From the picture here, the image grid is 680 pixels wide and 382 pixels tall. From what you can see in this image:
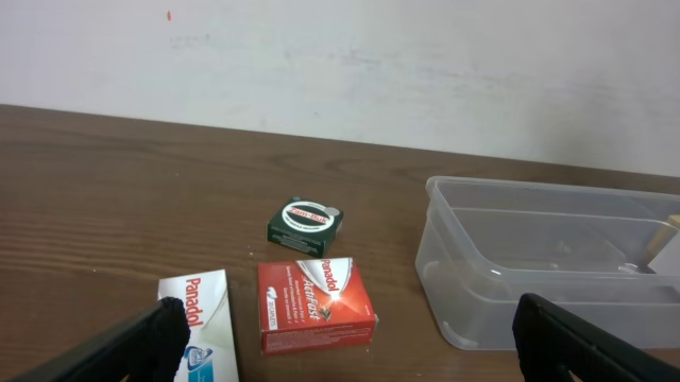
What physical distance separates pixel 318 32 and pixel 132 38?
0.282 meters

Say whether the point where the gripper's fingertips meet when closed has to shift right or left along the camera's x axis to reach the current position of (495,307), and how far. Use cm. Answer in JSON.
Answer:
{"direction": "right", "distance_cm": 11.7}

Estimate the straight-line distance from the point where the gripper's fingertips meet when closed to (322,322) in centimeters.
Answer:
17.4

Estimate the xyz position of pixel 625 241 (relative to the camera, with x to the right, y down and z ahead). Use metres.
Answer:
(0.332, 0.058, 0.401)

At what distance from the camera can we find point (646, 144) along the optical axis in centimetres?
66.1

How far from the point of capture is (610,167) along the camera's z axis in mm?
685

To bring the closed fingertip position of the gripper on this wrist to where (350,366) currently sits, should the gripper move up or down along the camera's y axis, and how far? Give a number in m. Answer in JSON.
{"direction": "down", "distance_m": 0.099}

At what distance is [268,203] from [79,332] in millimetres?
223

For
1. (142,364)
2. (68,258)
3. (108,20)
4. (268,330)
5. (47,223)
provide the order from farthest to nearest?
(108,20)
(47,223)
(68,258)
(268,330)
(142,364)

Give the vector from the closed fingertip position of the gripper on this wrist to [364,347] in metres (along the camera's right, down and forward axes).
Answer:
(0.018, 0.091, 0.181)

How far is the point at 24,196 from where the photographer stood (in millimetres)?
373

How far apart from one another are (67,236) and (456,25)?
57.1cm

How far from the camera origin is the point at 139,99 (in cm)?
56.5

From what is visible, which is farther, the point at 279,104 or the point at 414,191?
the point at 279,104

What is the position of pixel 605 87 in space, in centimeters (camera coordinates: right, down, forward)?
(45.7, -18.3, 59.6)

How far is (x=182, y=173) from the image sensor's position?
458 mm

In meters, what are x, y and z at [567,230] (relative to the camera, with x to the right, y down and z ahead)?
(0.252, 0.043, 0.385)

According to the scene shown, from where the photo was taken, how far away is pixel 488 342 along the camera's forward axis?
285 mm

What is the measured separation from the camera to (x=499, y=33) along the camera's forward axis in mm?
540

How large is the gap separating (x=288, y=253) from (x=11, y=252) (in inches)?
9.69

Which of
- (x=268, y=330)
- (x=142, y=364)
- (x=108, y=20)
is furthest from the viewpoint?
(x=108, y=20)

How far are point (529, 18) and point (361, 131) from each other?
31.5cm

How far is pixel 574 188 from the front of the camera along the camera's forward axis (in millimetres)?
364

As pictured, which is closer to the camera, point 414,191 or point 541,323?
point 541,323

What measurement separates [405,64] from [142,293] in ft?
1.576

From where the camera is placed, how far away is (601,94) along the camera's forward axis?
60.3cm

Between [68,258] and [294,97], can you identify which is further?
[294,97]
